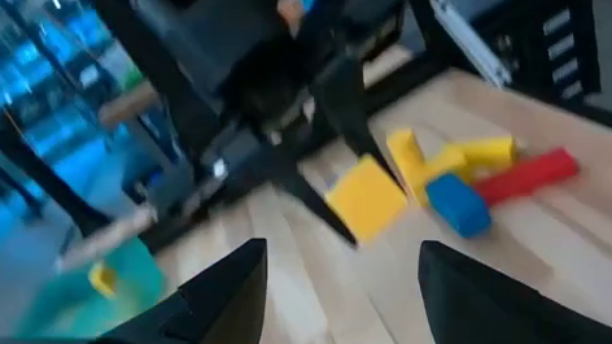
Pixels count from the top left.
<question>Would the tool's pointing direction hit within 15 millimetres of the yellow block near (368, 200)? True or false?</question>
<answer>False.</answer>
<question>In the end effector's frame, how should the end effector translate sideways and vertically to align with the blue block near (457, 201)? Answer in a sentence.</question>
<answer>The sideways and vertical offset from the gripper's axis to the blue block near (457, 201) is 12.2 centimetres right and 8.7 centimetres down.</answer>
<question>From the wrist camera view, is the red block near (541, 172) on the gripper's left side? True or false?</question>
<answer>False.</answer>
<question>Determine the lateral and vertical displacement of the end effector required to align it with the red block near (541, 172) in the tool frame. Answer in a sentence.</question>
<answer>The in-plane displacement from the gripper axis to the red block near (541, 172) amounts to 19.8 centimetres right and 6.2 centimetres down.</answer>
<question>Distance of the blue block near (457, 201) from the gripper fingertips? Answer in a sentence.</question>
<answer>The gap between the jaw tips and the blue block near (457, 201) is about 29.1 centimetres.</answer>
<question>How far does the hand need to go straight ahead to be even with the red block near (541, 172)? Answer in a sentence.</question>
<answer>The approach depth from the fingertips to the red block near (541, 172) is about 25.9 centimetres.</answer>
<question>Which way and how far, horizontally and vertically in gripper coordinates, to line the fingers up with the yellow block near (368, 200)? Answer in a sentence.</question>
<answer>In the tool frame, pointing the fingers straight at the yellow block near (368, 200) calls for a shift of 1.9 centimetres right and 2.1 centimetres down.</answer>
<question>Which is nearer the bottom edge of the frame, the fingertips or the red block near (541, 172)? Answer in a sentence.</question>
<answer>The fingertips are closer to the bottom edge than the red block near (541, 172).</answer>
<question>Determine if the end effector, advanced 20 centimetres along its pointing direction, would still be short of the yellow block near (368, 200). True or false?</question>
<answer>False.</answer>
